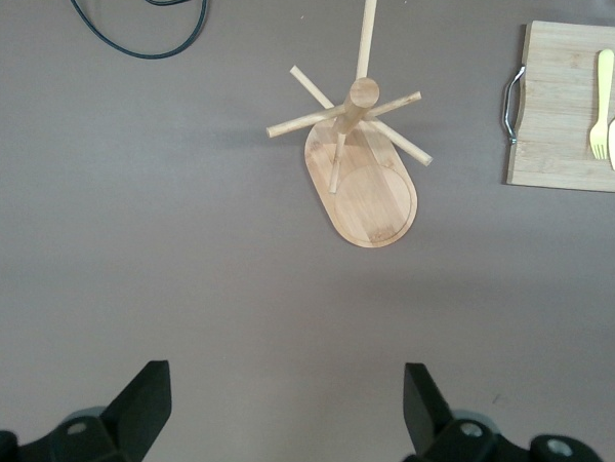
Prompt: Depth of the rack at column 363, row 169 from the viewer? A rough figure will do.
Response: Approximately 24 in.

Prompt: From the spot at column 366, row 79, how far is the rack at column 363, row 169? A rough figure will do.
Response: It's about 11 in.

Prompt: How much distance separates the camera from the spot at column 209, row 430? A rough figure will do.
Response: 26 in from the camera.

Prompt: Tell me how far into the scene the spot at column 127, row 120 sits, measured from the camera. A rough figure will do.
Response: 24 in from the camera.

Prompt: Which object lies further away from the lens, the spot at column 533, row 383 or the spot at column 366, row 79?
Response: The spot at column 533, row 383 is more distant.

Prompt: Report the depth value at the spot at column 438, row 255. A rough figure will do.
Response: Approximately 25 in.

